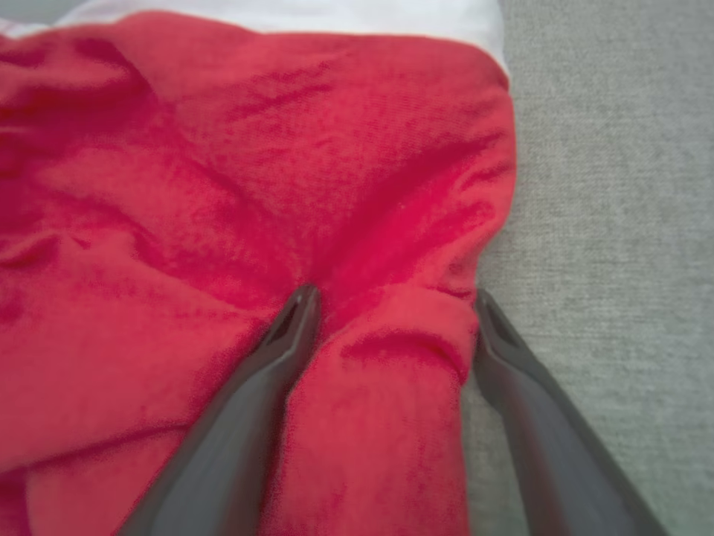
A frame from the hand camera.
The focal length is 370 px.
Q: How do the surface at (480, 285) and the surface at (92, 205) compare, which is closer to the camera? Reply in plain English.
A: The surface at (480, 285) is closer.
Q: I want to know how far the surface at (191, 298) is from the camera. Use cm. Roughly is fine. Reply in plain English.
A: The depth is 10 centimetres.
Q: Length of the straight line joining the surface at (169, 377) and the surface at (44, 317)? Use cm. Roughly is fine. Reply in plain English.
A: I get 5 centimetres.
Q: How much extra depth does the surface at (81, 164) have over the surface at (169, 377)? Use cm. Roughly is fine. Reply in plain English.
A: The surface at (81, 164) is 3 centimetres farther back.
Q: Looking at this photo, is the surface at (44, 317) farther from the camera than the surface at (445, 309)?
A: Yes.
